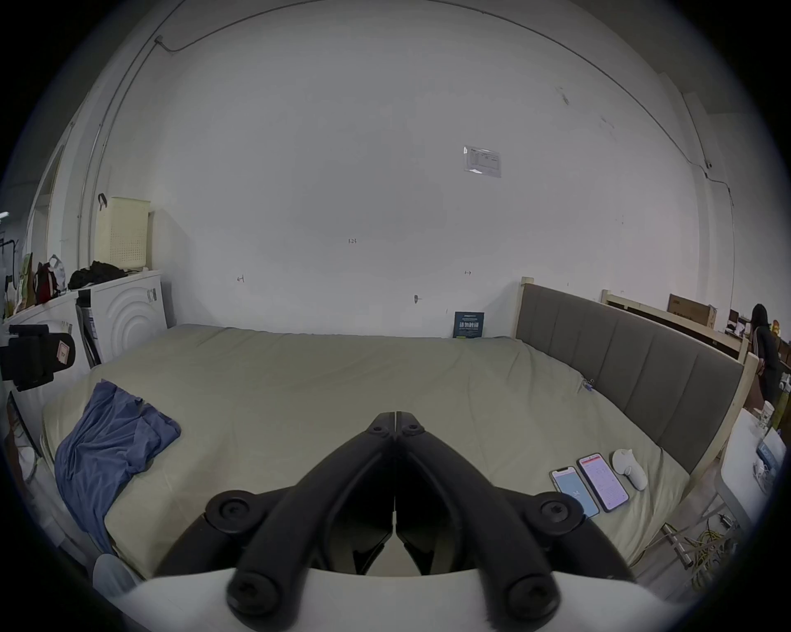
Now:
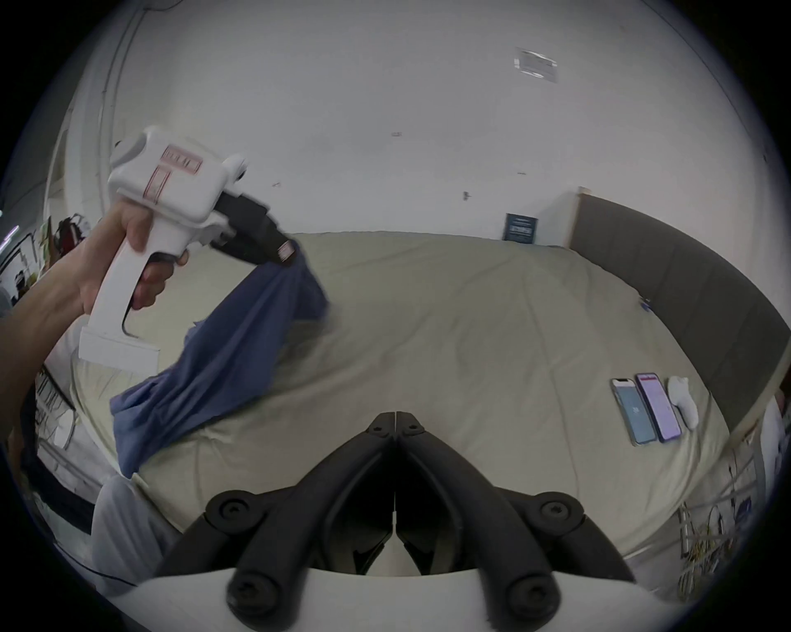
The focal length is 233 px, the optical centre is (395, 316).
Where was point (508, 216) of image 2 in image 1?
[457, 314]
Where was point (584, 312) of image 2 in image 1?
[525, 409]
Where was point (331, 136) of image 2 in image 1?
[293, 238]
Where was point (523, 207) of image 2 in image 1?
[471, 304]
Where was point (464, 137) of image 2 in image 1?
[415, 242]
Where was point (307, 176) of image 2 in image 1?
[269, 275]
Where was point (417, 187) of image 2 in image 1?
[371, 291]
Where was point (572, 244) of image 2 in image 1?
[517, 334]
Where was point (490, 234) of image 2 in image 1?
[440, 333]
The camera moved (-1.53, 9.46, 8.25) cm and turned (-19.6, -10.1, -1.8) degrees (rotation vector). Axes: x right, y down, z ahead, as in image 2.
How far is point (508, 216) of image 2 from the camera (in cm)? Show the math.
In image 1: (457, 314)
Lens distortion: too large to triangulate
Depth by eye ≈ 102.2 cm
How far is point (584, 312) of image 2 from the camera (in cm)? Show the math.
In image 1: (525, 409)
Lens distortion: too large to triangulate
Depth by eye ≈ 46.6 cm
